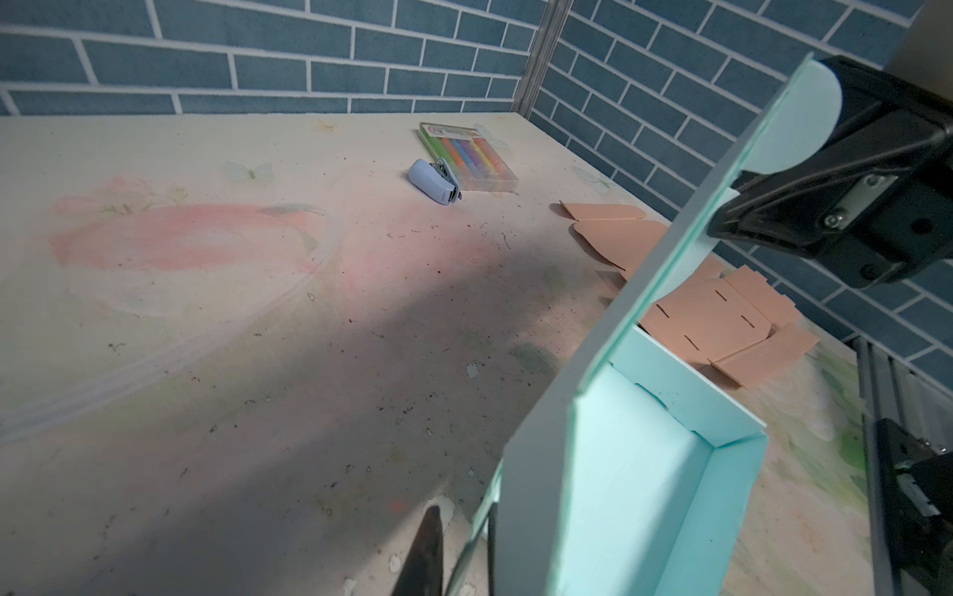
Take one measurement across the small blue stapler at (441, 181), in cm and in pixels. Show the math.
Physical span ≈ 6.6 cm
Opposite edges: (416, 160), (460, 198)
Span in pixels = sqrt((460 - 416)^2 + (198 - 160)^2) = 58 px
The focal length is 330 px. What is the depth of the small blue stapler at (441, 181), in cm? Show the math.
Distance from the camera = focal length * physical span / span in pixels = 330 * 6.6 / 58 = 37.6 cm
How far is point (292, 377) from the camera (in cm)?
22.0
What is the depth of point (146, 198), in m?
0.278
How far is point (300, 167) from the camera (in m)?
0.368
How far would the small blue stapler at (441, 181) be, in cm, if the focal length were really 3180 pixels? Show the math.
Distance from the camera = focal length * physical span / span in pixels = 3180 * 6.6 / 58 = 361.9 cm
